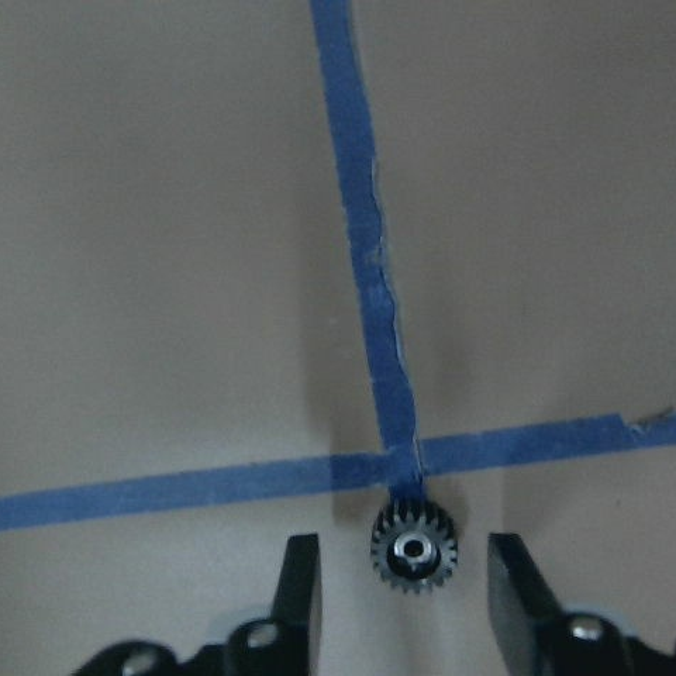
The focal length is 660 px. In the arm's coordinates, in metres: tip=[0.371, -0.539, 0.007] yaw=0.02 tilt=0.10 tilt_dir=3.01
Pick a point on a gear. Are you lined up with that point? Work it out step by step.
Gear: pixel (413, 535)
Spot straight below the gripper: (403, 564)
Error right in the image ≈ 0.002 m
Error up in the image ≈ 0.007 m
Image right, in the arm's axes = (cos(yaw), sin(yaw)) = (cos(0.02), sin(0.02)) = (1.000, 0.020)
Image up, in the arm's axes = (-sin(yaw), cos(yaw)) = (-0.020, 1.000)
Move = error right * image right + error up * image up = 0.002 * (1.000, 0.020) + 0.007 * (-0.020, 1.000) = (0.002, 0.007) m
New position = tip + move = (0.371, -0.539) + (0.002, 0.007) = (0.373, -0.532) m
Distance to move = sqrt(0.002^2 + 0.007^2) = 0.007 m
Lined up (within 0.02 m)? 0.007 < 0.02, so yes
